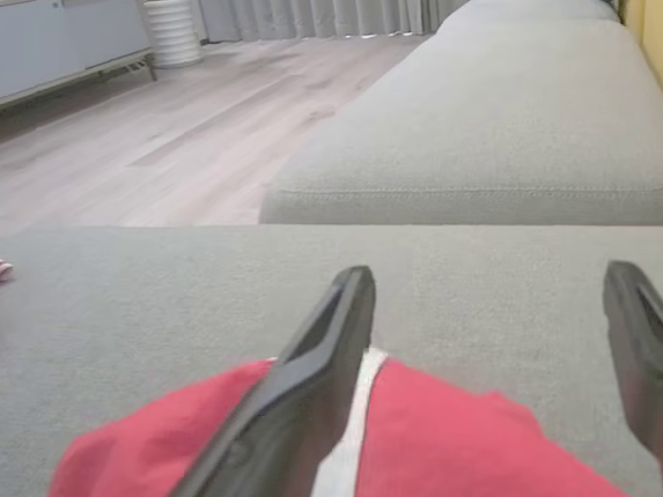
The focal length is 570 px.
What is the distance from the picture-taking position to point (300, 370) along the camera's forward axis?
0.088 m

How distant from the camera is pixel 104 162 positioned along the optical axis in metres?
2.125

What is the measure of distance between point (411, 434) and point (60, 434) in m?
0.232

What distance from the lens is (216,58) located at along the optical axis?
3.716 m

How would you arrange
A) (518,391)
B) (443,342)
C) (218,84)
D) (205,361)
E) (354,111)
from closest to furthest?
(518,391)
(443,342)
(205,361)
(354,111)
(218,84)

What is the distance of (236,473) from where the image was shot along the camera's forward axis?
0.072 meters

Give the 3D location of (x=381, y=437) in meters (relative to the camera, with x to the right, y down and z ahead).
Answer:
(0.016, 0.061, 0.187)

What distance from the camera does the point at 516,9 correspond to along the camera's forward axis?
1674mm

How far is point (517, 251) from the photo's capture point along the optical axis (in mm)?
416

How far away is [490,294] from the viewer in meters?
0.365

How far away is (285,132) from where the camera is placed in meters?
2.132

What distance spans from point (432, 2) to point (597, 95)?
315.2cm

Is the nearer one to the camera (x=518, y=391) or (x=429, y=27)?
(x=518, y=391)

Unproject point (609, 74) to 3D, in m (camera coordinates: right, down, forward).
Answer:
(0.467, -0.301, 0.891)

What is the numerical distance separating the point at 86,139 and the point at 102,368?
2.210m

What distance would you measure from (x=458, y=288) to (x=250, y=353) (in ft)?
0.447

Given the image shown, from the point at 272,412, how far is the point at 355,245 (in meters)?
0.400

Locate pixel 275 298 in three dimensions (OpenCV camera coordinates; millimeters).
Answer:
(-36, 35, 419)

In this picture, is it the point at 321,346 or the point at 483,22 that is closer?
the point at 321,346

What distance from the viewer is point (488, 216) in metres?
0.626

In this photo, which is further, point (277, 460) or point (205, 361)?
point (205, 361)

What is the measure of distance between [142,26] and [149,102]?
59.1 cm

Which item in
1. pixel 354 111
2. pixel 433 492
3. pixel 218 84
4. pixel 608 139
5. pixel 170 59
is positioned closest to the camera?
pixel 433 492
